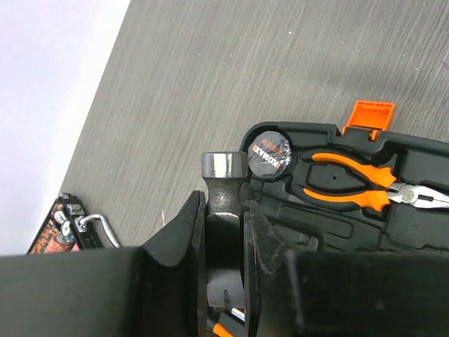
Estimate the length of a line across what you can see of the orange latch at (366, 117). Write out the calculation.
Real size ≈ 3.7 cm
Edges: (351, 114), (390, 124)
Size in the image = √((390 − 351)² + (124 − 114)²) = 40 px
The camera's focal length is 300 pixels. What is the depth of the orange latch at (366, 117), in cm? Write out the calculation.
Depth = focal length × real size ÷ size in the image = 300 × 3.7 ÷ 40 = 27.8 cm
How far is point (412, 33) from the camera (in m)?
0.29
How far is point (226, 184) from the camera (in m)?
0.13
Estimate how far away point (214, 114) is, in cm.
42.9
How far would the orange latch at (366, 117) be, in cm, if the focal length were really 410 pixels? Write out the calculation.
Depth = focal length × real size ÷ size in the image = 410 × 3.7 ÷ 40 = 37.9 cm
